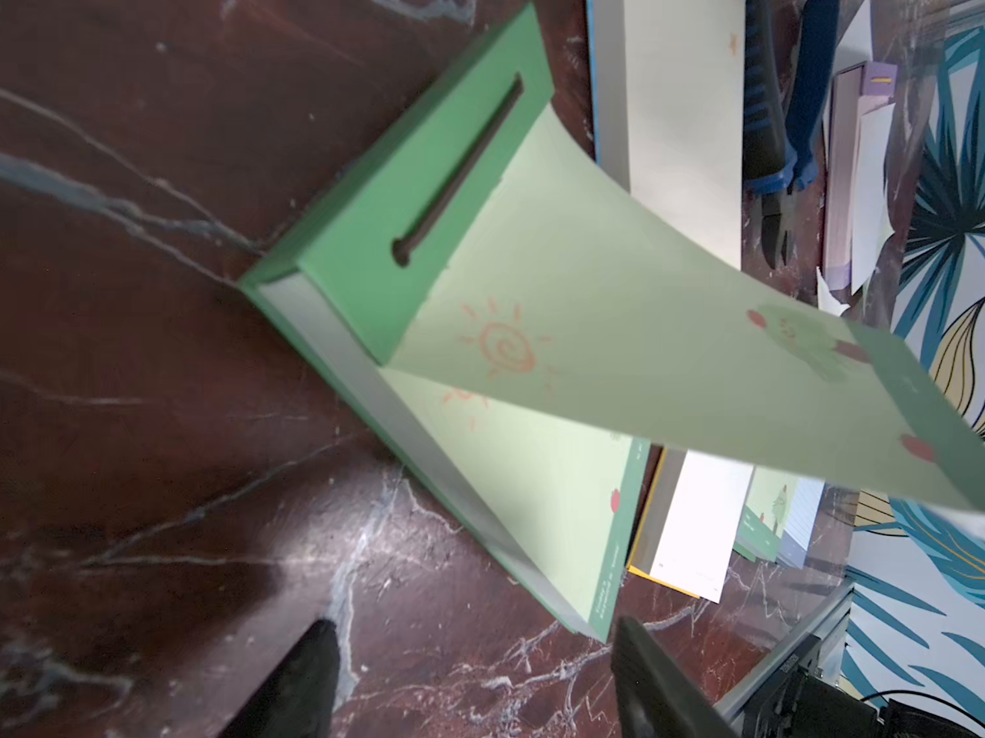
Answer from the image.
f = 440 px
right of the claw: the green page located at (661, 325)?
Yep.
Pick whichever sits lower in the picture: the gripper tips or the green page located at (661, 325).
The gripper tips.
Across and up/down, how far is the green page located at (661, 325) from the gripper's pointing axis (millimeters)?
right 41, then up 56
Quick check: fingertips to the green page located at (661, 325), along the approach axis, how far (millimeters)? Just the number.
29
